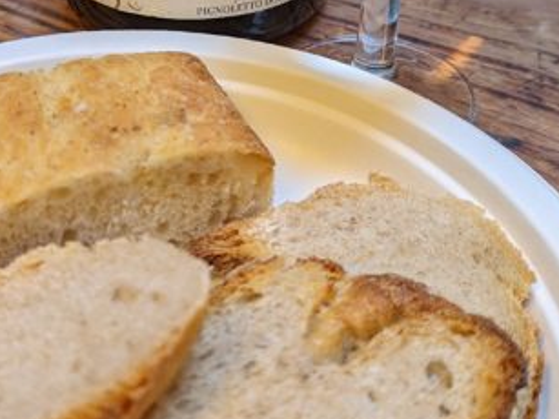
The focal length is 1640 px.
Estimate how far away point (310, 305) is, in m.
0.410
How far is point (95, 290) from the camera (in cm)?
40.0
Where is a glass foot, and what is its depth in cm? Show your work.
Pixel: (414, 73)
Opposite edges: (308, 44), (476, 101)
Size in the image = sqrt((476 - 308)**2 + (101 - 44)**2) = 177 px
Actual size ~ 5.7 cm
Depth = focal length * actual size / size in the image = 1640 * 5.7 / 177 = 52.8 cm
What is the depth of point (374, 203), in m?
0.449
